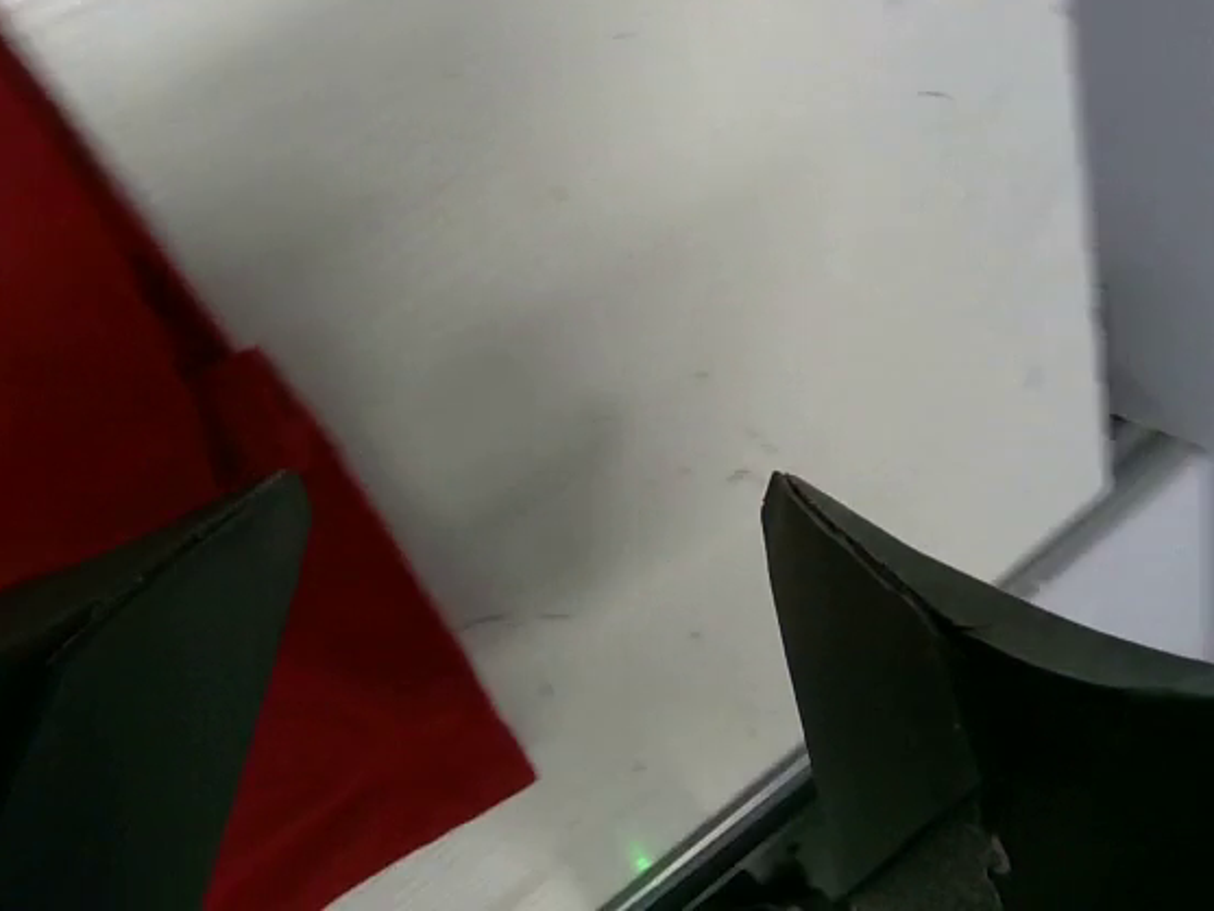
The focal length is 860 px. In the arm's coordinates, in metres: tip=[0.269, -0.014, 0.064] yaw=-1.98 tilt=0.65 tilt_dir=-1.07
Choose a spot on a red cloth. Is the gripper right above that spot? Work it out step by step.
Red cloth: pixel (62, 404)
Where the gripper would land: (438, 387)
Offset right in the image ~ -0.074 m
Offset up in the image ~ 0.010 m
Image right, in the arm's axes = (cos(yaw), sin(yaw)) = (cos(-1.98), sin(-1.98)) = (-0.398, -0.917)
Image up, in the arm's axes = (-sin(yaw), cos(yaw)) = (0.917, -0.398)
Move = offset right * image right + offset up * image up = -0.074 * (-0.398, -0.917) + 0.010 * (0.917, -0.398) = (0.039, 0.064) m
Target = tip + move = (0.269, -0.014) + (0.039, 0.064) = (0.308, 0.050) m
Length of the move = sqrt(0.039**2 + 0.064**2) = 0.075 m
Lined up (within 0.02 m)? 0.075 >= 0.02, so no
